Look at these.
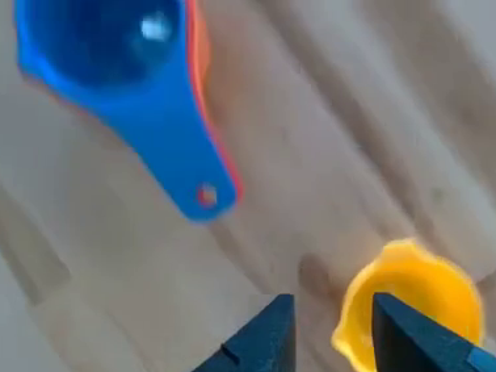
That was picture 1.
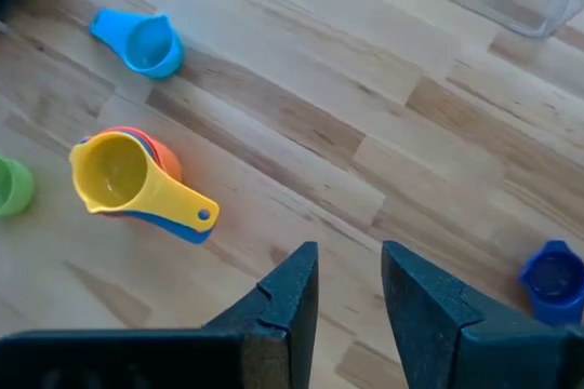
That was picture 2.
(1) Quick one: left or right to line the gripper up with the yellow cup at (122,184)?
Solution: Left
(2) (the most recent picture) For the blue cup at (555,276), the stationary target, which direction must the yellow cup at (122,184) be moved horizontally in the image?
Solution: Right
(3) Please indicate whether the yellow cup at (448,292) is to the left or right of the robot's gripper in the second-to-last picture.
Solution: Right
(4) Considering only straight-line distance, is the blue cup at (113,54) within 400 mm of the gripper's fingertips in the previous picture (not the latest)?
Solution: Yes
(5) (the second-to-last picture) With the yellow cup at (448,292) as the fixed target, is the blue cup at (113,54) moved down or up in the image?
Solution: Down
